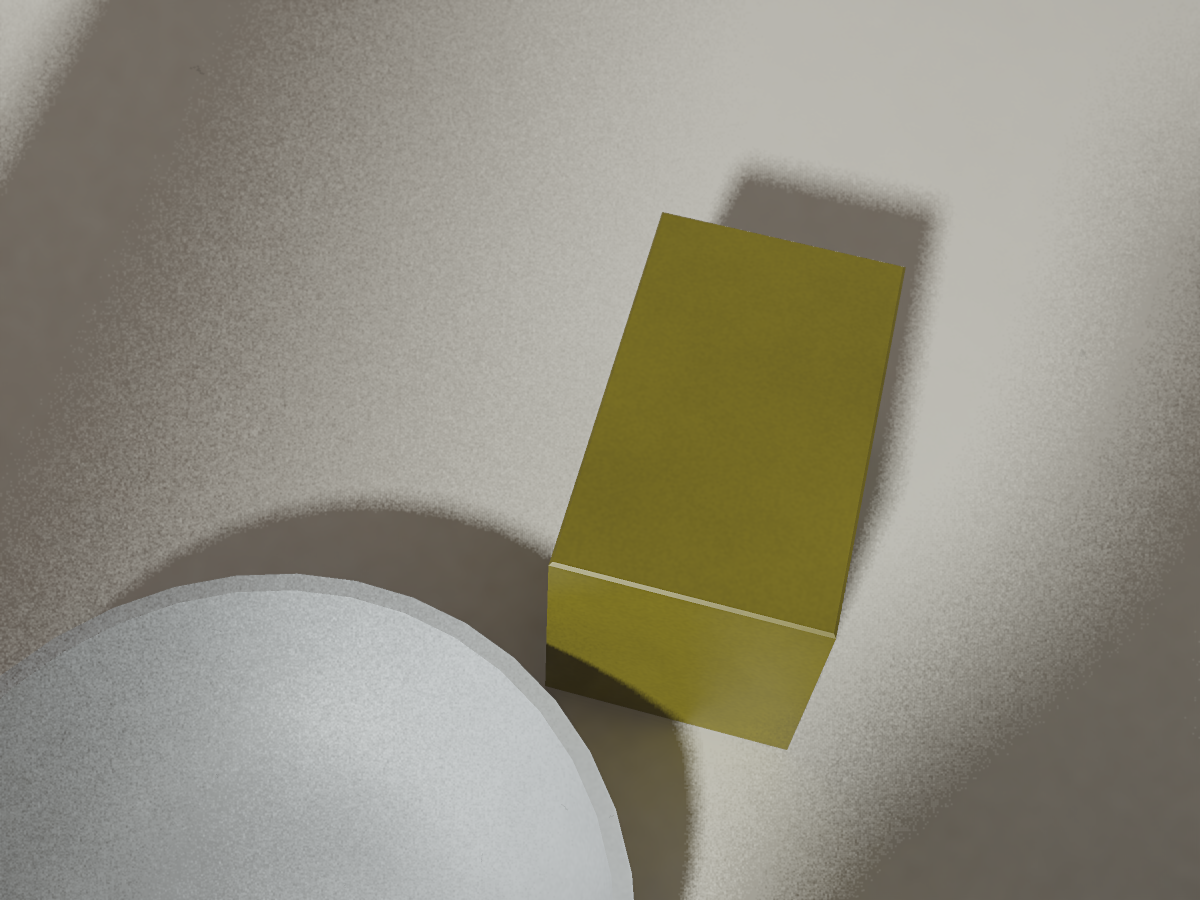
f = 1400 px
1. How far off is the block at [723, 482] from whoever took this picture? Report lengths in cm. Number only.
21.4
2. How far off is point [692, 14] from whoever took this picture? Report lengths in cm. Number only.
34.0
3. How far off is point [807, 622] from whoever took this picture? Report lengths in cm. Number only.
20.2
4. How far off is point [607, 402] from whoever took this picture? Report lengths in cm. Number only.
22.2
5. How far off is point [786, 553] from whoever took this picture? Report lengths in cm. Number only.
20.8
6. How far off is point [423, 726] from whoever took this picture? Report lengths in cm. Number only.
22.8
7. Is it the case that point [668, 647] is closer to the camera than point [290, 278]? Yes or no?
Yes.
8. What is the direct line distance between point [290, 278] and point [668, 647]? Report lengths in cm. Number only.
12.4
